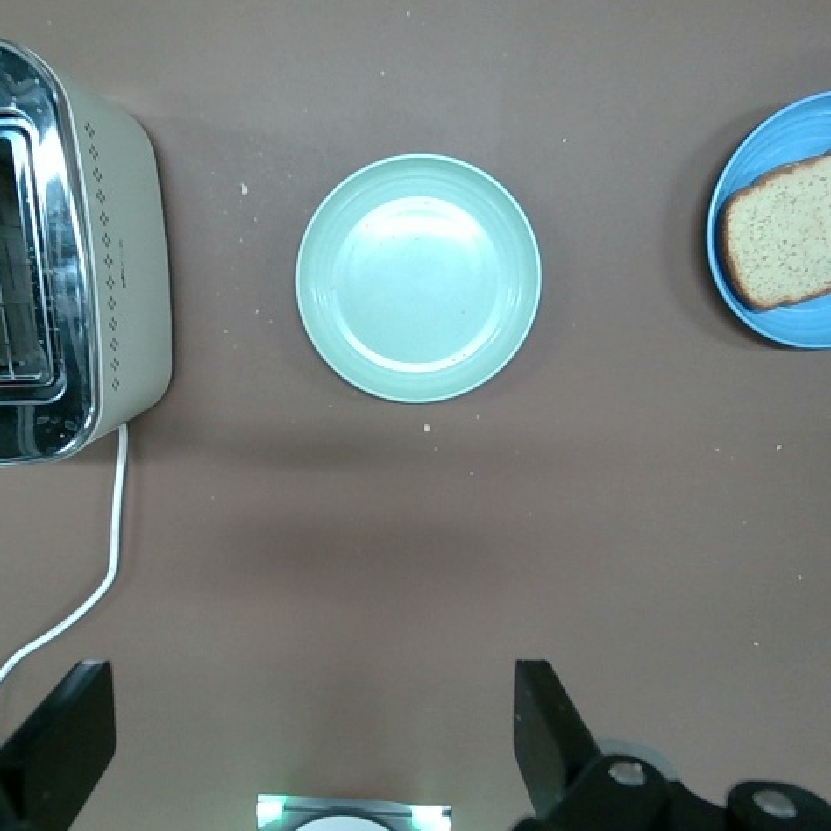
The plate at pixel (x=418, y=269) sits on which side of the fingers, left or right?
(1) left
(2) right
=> (2) right
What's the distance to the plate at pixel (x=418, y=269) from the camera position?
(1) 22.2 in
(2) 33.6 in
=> (1) 22.2 in
